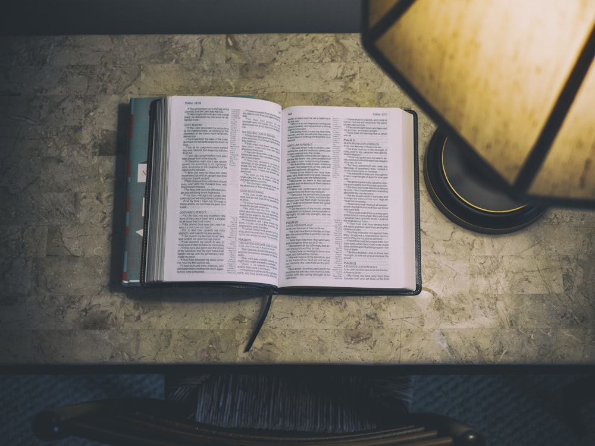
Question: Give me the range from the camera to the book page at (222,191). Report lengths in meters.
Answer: 0.680

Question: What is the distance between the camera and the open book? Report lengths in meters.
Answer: 0.696

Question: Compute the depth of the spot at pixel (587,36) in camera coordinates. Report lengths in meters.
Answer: 0.361

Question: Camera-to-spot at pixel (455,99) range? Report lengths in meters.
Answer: 0.392

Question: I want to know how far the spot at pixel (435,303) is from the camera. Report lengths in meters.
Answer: 0.698

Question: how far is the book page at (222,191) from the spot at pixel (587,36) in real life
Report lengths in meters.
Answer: 0.416

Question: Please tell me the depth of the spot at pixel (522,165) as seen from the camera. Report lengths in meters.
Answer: 0.385

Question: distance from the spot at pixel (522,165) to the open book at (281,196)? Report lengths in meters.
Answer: 0.351

